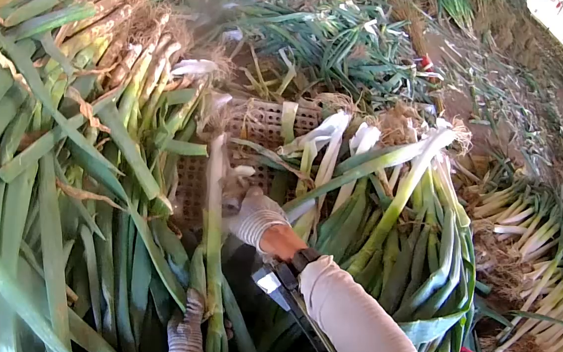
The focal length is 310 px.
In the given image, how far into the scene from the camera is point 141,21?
59.7 cm

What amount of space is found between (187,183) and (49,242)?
34.9 cm

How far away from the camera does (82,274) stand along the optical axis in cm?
32.5

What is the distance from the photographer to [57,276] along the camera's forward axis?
0.265 meters

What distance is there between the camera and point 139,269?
0.386 meters

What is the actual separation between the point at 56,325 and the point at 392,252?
0.539 metres

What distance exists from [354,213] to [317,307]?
0.250 metres

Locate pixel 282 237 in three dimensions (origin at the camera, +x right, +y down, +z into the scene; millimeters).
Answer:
(2, 84, 416)

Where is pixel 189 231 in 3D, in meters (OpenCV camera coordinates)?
(-0.176, 0.107, 0.565)

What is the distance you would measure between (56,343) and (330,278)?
33.0 centimetres

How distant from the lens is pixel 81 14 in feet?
0.845

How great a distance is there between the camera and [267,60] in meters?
1.232

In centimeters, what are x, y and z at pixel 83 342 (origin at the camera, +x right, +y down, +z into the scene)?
(-22.7, 19.9, 26.4)

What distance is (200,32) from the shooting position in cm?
126.4

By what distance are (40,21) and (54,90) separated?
0.147m

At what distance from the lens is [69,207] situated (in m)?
0.335

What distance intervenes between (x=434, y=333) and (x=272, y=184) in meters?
0.433

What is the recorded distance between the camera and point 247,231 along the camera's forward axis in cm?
43.8
